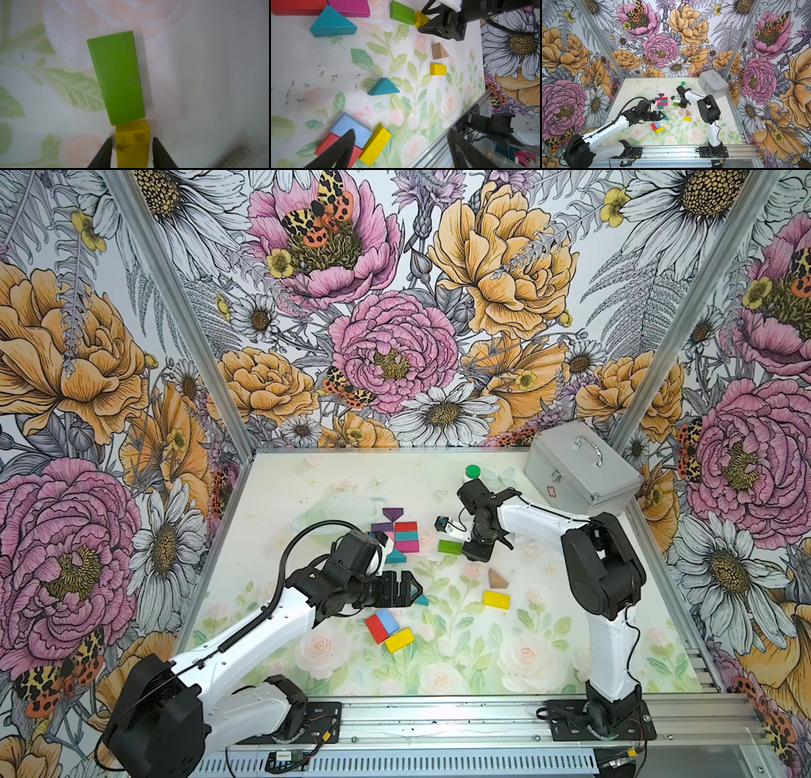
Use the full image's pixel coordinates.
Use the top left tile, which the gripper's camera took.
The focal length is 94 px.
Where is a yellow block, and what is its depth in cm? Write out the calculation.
Location: (132, 145)
Edge pixels: (116, 143), (149, 143)
Span in pixels = 149 - 116 = 33 px
Real span ≈ 3.0 cm
Depth = focal length * real span / span in pixels = 94 * 3.0 / 33 = 8.5 cm
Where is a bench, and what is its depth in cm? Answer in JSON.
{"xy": [203, 72], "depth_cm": 9.2}
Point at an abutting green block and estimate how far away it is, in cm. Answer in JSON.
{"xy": [116, 78], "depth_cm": 7.1}
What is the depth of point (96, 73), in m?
0.068
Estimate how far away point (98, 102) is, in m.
0.087
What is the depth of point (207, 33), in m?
0.083
